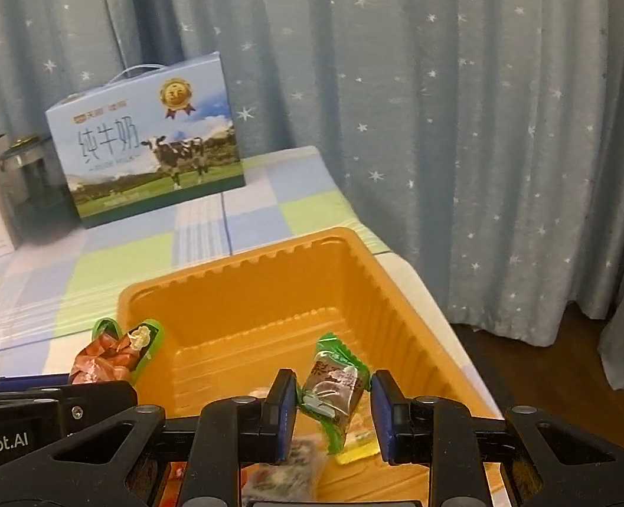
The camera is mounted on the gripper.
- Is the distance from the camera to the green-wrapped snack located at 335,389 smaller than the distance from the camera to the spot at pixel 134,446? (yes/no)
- No.
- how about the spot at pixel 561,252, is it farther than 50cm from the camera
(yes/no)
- Yes.
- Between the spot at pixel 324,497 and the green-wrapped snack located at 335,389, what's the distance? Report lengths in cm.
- 15.7cm.
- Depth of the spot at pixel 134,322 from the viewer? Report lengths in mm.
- 338mm.
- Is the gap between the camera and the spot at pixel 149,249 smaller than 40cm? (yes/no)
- No.
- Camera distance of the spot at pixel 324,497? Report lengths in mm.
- 250mm.
